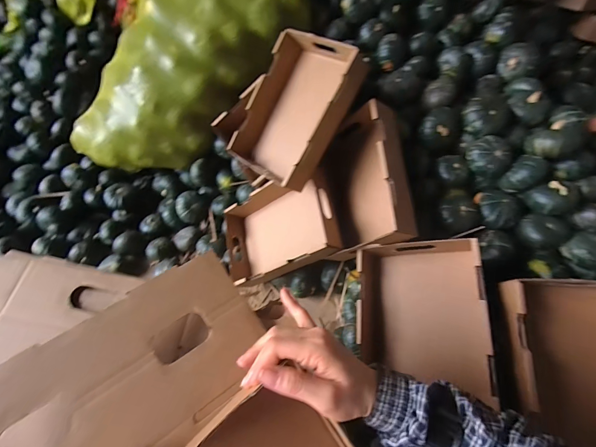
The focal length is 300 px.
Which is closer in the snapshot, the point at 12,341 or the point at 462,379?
the point at 12,341

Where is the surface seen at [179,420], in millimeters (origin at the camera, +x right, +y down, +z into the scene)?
(-117, 196, 296)

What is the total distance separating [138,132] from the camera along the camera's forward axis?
79.6cm

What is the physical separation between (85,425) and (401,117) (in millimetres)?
759

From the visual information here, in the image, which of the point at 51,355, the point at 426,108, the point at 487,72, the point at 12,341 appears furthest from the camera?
the point at 487,72

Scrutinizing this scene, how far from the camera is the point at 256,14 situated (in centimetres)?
72.9

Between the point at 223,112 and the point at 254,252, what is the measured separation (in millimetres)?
382

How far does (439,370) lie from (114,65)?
1.01 metres

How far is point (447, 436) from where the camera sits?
9.94 inches

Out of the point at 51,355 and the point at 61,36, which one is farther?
the point at 61,36

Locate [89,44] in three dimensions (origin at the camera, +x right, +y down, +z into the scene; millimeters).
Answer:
(-691, -592, 1008)

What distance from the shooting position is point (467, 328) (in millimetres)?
510

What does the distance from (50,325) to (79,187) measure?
0.76 metres

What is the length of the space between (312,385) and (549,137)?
68.0cm

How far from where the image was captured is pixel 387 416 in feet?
0.85

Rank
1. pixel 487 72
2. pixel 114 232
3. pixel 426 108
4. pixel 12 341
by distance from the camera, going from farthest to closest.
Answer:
pixel 114 232 → pixel 487 72 → pixel 426 108 → pixel 12 341

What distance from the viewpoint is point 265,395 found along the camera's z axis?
33.6cm

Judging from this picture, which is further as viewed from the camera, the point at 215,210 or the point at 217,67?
the point at 215,210

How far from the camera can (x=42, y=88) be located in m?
0.96

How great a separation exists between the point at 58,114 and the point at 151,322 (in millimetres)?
1016

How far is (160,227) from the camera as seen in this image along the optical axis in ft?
3.04

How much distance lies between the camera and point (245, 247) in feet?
2.82

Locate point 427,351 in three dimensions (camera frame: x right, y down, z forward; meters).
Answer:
(0.238, 0.236, 0.554)
